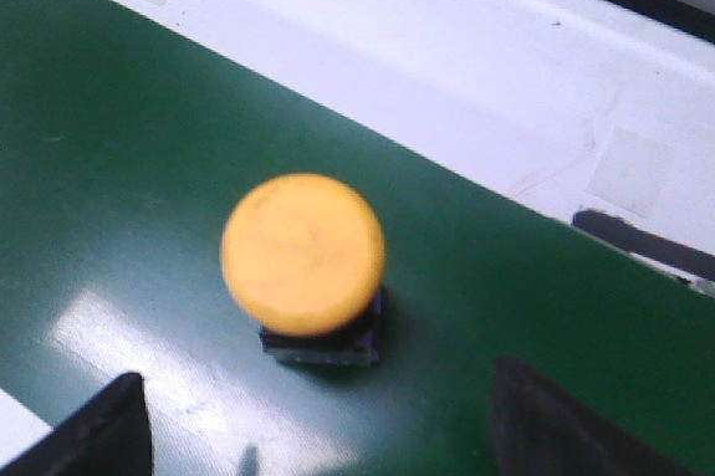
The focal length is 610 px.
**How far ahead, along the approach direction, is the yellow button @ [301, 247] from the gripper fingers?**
4.0 centimetres

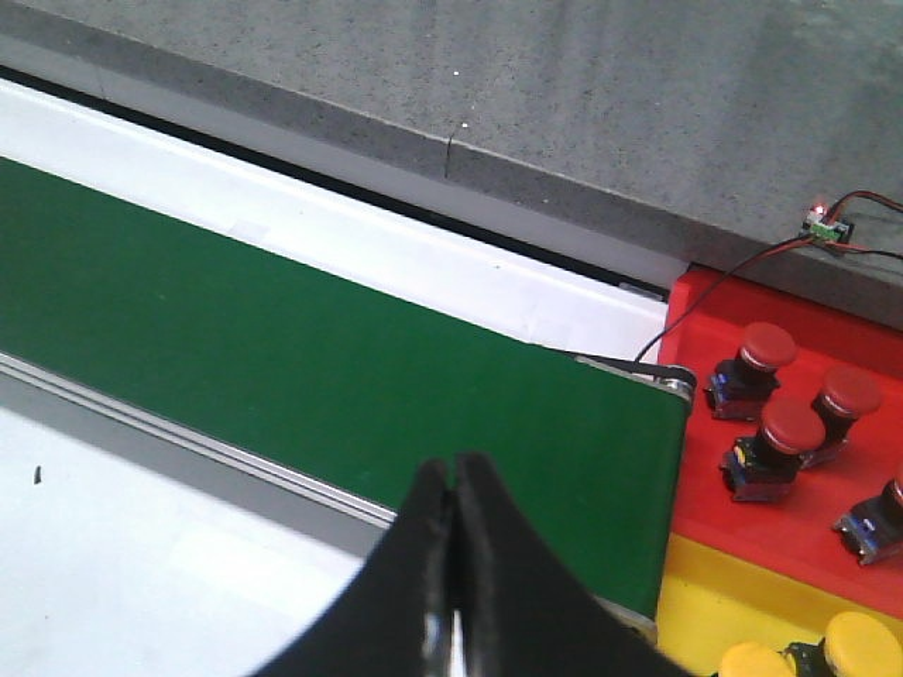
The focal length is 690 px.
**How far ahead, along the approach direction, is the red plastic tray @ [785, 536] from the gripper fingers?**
29.0 centimetres

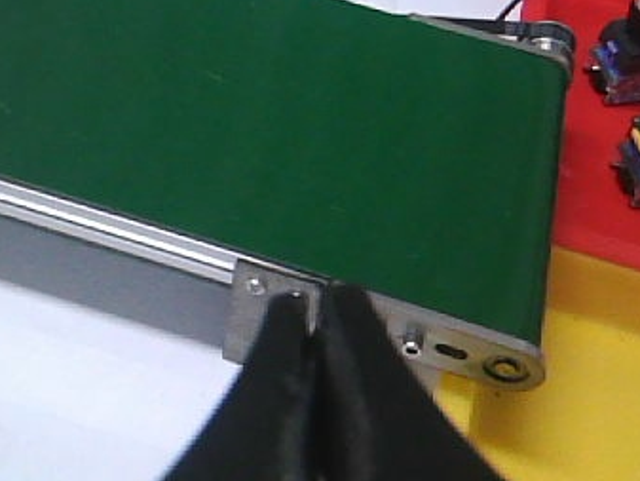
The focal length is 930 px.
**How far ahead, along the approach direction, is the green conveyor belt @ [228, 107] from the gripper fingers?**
25.5 centimetres

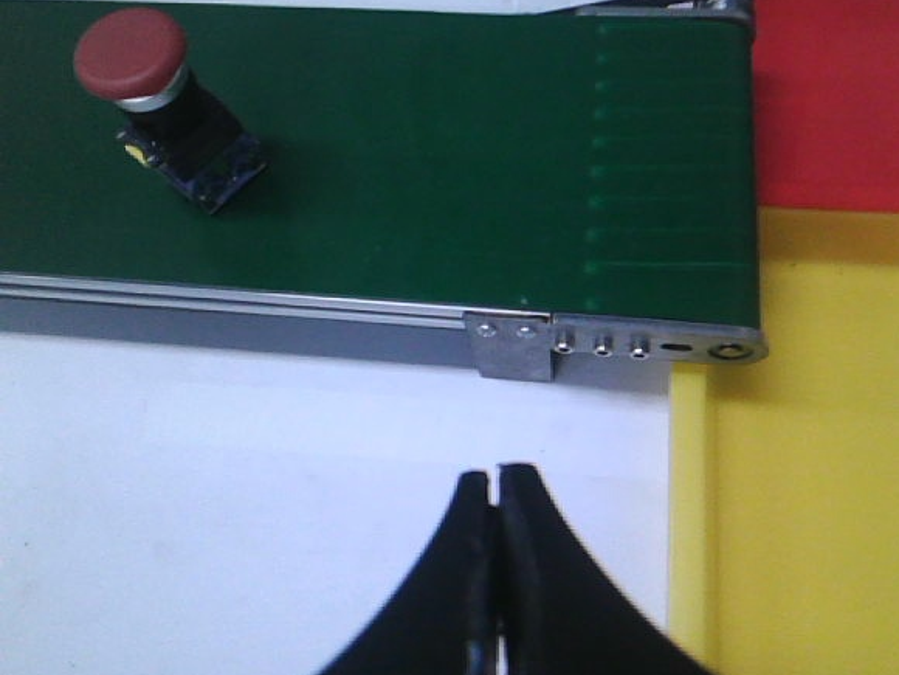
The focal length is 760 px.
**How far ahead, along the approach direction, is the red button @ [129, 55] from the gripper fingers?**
17.1 centimetres

